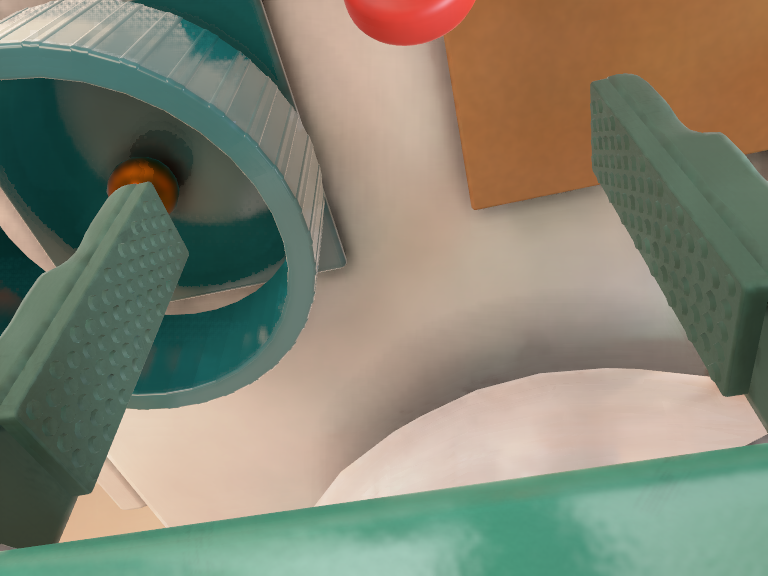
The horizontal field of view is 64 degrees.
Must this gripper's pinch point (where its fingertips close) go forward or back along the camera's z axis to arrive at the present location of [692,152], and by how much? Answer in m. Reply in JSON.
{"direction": "back", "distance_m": 0.045}

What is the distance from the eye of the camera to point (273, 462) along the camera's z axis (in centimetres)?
42.7

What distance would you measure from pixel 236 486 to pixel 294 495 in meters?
0.043

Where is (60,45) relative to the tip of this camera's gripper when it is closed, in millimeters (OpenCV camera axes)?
(-91, -44, 33)

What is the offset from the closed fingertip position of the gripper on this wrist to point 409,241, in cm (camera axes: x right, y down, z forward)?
(1.6, 0.3, 17.2)

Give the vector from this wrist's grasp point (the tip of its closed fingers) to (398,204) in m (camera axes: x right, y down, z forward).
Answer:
(0.010, -0.015, 0.159)

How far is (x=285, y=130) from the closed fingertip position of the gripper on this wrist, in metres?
0.093

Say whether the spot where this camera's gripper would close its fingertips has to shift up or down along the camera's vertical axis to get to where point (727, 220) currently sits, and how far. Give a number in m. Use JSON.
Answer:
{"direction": "down", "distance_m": 0.017}

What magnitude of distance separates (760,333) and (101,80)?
0.596 ft

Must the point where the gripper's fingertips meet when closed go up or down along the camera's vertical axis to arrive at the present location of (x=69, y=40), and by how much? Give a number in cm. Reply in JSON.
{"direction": "up", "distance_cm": 4.7}

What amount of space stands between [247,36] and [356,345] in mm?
182

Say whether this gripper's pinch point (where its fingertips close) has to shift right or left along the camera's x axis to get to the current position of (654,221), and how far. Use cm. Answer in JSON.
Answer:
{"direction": "right", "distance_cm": 4.9}

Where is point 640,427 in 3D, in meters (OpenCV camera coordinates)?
(0.101, 0.055, 0.240)

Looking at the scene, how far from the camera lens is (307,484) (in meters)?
0.444

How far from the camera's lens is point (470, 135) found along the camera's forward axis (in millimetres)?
259

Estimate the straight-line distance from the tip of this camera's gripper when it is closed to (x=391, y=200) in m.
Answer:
0.158

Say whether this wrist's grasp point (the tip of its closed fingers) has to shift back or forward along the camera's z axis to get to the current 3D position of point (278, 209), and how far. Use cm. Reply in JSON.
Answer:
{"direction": "forward", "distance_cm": 6.7}

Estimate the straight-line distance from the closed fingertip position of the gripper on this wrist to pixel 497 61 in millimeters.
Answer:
125

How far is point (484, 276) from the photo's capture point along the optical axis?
33.1 centimetres

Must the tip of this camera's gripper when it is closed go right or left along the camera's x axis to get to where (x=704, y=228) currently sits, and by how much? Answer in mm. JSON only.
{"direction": "right", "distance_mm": 48}
